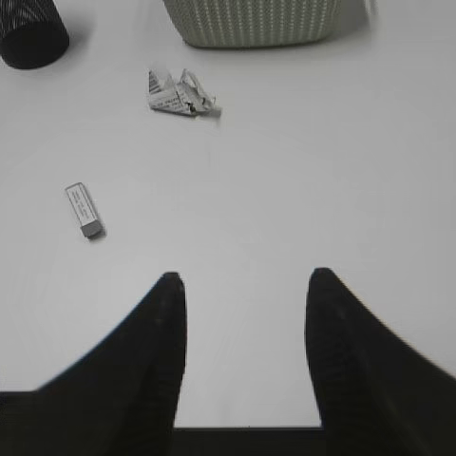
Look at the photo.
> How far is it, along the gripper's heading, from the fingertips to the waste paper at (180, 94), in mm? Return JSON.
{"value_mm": 364}
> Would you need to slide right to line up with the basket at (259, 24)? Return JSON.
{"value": true}
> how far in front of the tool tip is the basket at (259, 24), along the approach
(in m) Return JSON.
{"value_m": 0.392}
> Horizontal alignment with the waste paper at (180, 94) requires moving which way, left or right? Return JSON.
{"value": "left"}
